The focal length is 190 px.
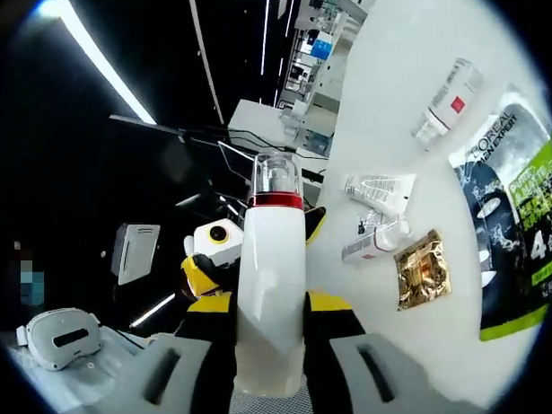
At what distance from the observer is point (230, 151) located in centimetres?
61.8

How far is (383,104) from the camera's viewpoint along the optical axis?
29.4 cm

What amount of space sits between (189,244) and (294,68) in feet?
18.772

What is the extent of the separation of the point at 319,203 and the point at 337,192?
142mm

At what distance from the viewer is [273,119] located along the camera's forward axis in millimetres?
4019

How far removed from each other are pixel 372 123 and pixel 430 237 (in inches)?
11.50

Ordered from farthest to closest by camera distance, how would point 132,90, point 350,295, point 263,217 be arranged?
point 132,90 > point 350,295 > point 263,217

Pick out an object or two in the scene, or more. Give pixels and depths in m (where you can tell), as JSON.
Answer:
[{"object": "white table", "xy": [407, 102], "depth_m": 0.209}, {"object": "green sachet", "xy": [515, 228]}]

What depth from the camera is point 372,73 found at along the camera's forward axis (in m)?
0.367

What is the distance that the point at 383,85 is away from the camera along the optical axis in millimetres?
300

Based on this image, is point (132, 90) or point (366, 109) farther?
point (132, 90)

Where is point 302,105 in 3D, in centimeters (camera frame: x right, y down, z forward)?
(52.6, -194.8, 324.7)

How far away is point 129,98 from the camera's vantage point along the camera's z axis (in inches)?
49.69

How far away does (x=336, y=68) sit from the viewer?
6.442 ft

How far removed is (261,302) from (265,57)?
601.3 cm

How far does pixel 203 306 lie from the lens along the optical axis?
0.083 meters

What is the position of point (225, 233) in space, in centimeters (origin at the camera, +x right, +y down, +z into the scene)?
(-6.5, 3.4, 23.9)

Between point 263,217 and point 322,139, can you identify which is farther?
point 322,139
